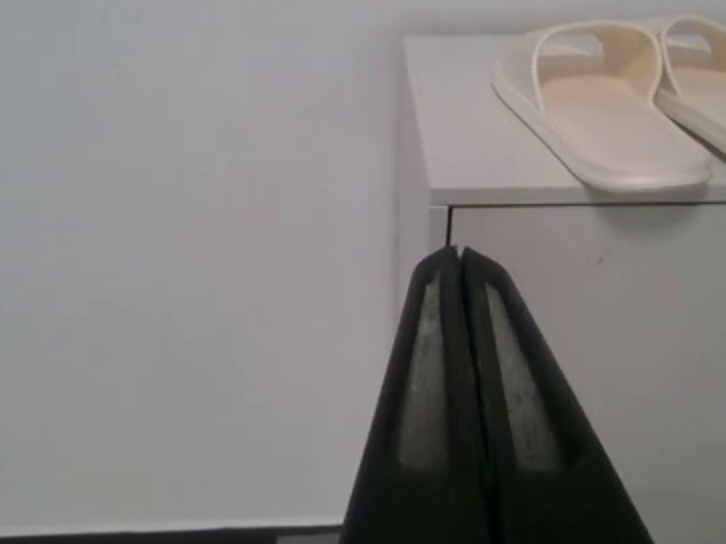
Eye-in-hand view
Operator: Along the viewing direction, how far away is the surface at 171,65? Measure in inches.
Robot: Close to 21.2 inches.
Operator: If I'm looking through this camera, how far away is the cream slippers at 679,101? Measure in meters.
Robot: Maybe 0.355 meters.
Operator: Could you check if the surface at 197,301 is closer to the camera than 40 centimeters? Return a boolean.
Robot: False
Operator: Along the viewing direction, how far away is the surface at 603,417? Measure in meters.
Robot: 0.393 meters, roughly.
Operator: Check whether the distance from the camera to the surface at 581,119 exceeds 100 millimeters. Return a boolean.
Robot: True
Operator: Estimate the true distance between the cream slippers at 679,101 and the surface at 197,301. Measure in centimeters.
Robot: Straight line: 47.4 centimeters.
